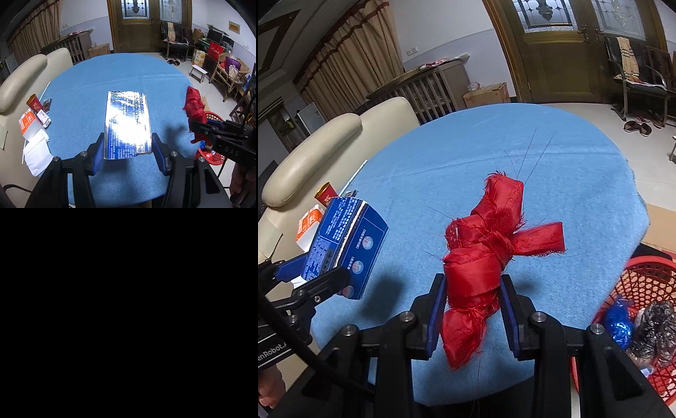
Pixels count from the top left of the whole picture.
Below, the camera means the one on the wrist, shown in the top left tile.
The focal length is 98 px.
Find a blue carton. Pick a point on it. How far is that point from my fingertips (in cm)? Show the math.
Where the fingertips would meet: pixel (127, 135), depth ≈ 13.1 cm
Blue carton: pixel (127, 121), depth ≈ 11.7 cm
Forward = object depth − fingertip depth = 11.7 − 13.1 = -1.4 cm
Right of the fingertips ≈ 0.0 cm
Down from the fingertips ≈ -2.1 cm
Distance = √(forward² + right² + down²) = √((-1.4)² + 0.0² + (-2.1)²) = 2.5 cm
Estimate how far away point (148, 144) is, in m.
0.106
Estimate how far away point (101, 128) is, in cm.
26.9
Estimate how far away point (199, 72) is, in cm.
130.7
